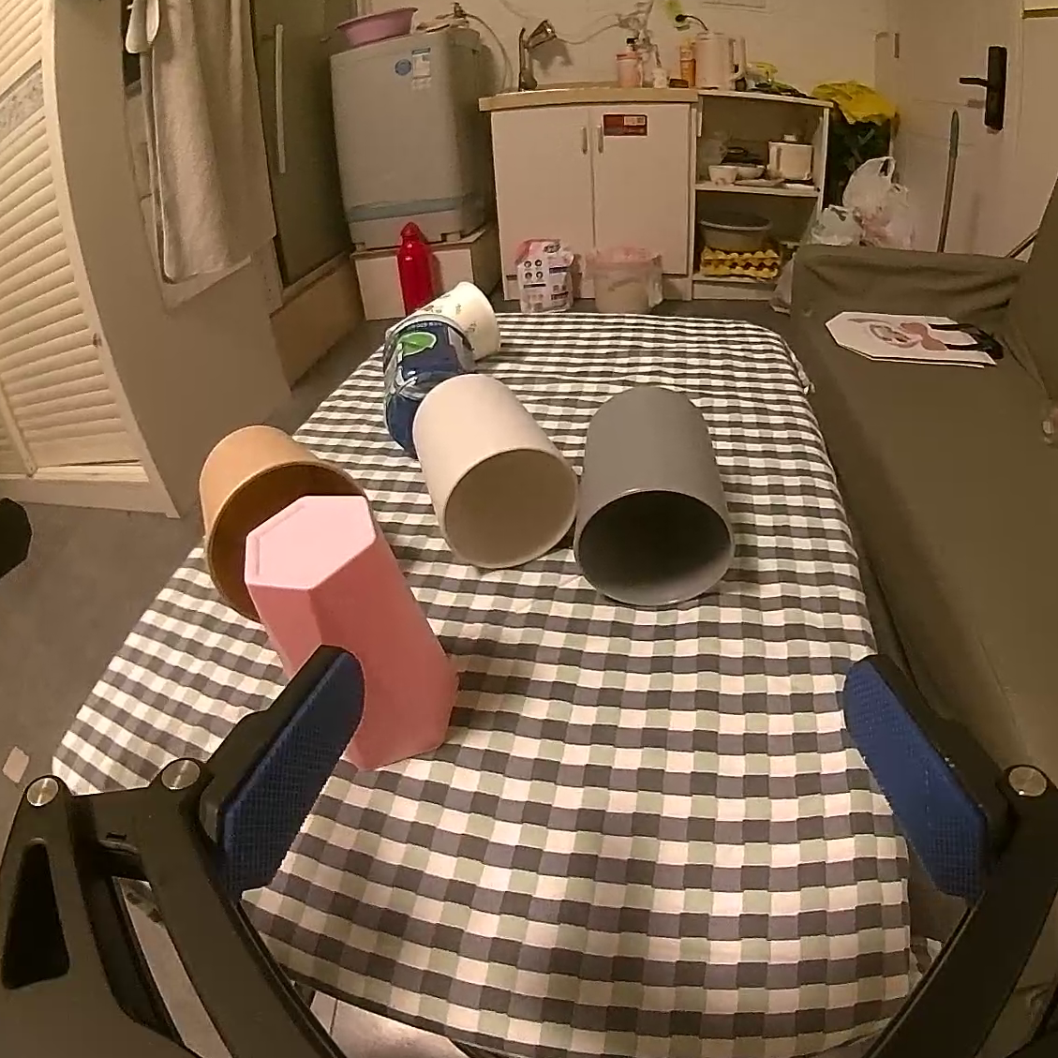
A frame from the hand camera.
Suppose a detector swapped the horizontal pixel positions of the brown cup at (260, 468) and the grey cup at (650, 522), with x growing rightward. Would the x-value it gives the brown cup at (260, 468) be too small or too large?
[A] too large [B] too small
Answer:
[A]
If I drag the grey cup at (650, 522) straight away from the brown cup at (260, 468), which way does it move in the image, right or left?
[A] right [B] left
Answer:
[A]
